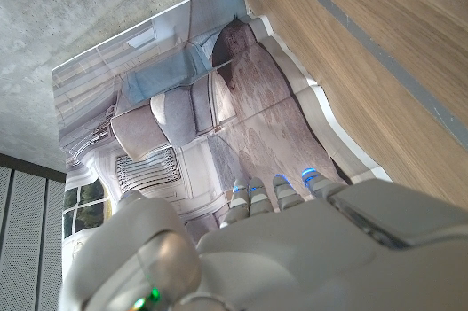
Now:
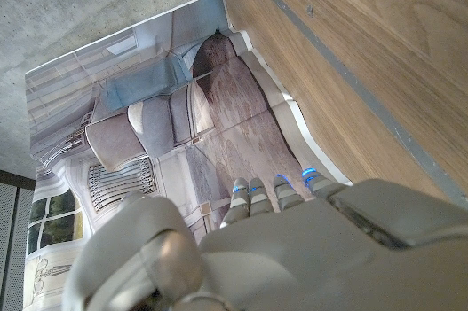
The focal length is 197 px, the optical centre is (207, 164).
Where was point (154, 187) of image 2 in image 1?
[178, 175]
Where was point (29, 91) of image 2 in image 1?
[56, 87]
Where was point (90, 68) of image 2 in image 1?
[111, 62]
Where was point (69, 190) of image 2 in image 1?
[98, 180]
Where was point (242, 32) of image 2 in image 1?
[262, 17]
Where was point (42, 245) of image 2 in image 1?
[76, 230]
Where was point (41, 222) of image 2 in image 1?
[74, 209]
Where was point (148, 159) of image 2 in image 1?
[172, 149]
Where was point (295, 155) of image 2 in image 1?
[320, 141]
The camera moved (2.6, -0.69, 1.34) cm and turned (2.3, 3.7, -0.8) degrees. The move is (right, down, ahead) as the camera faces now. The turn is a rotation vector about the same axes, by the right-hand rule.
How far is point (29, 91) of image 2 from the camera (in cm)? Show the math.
In image 1: (56, 87)
Lens distortion: small, but non-square pixels can throw off triangulation
Depth by eye ≈ 82.3 cm
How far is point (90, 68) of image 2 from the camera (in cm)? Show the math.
In image 1: (111, 62)
Lens distortion: small, but non-square pixels can throw off triangulation
Depth by eye ≈ 78.9 cm
